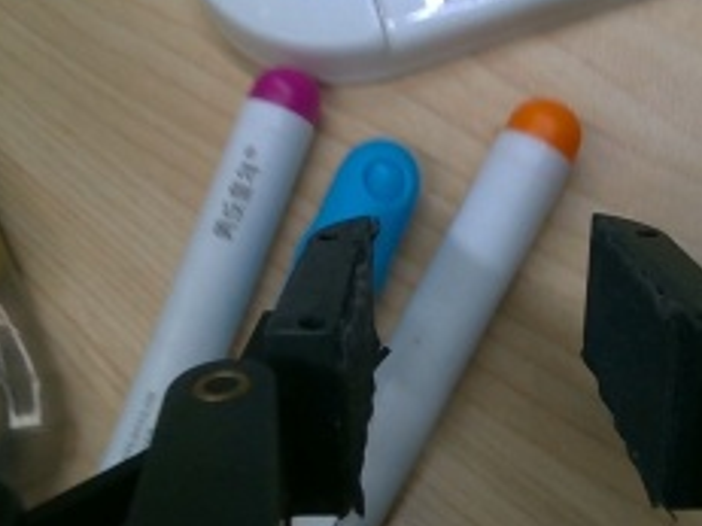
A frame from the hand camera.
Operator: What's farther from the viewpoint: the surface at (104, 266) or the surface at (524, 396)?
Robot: The surface at (104, 266)
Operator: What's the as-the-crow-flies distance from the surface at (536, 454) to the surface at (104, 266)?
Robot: 9.9 centimeters
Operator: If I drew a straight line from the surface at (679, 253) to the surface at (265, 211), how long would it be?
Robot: 7.7 centimeters
